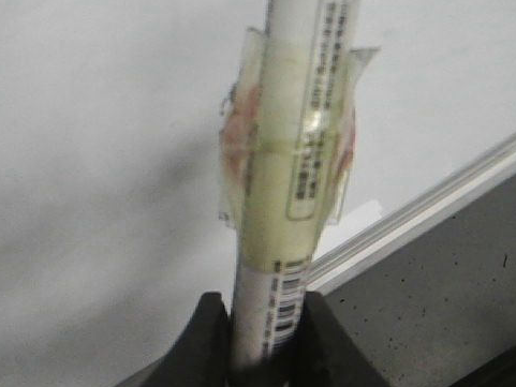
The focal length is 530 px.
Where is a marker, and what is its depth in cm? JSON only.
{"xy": [288, 133], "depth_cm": 8.0}
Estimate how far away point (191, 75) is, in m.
0.174
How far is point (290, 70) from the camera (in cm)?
7.6
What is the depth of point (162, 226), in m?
0.195
